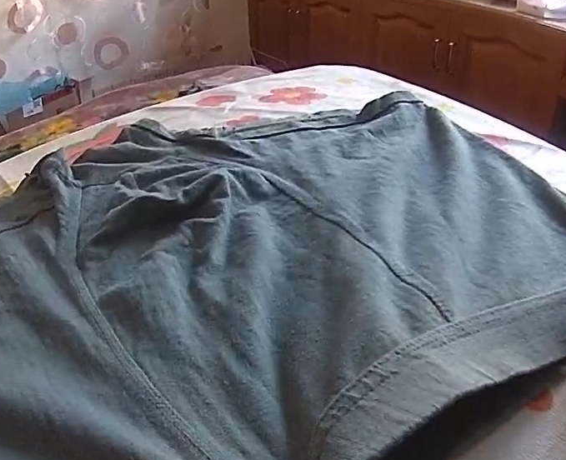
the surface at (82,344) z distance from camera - 7.5 in
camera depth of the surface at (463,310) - 7.7 in
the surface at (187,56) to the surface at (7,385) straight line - 84.3 in
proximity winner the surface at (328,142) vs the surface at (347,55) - The surface at (328,142)
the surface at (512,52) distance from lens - 49.8 in
